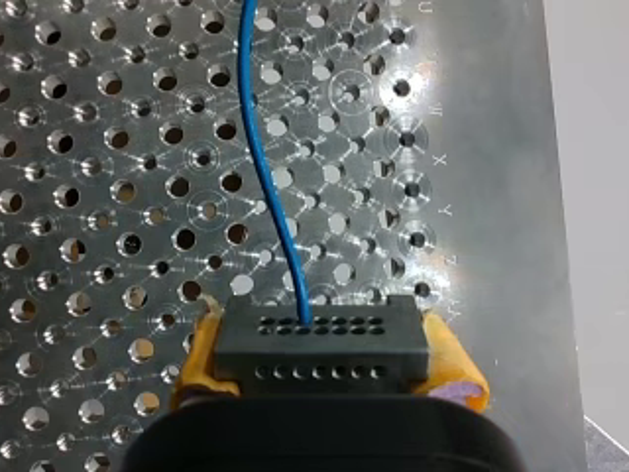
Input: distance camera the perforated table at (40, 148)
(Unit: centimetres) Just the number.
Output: 21.8
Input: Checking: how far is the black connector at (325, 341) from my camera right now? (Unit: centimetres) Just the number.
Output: 10.9
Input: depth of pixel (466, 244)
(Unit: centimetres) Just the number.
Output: 23.7
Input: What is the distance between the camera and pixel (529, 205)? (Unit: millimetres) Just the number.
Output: 240
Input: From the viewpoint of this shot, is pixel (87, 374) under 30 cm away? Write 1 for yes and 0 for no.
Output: 1
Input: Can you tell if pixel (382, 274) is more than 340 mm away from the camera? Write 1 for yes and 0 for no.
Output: 0
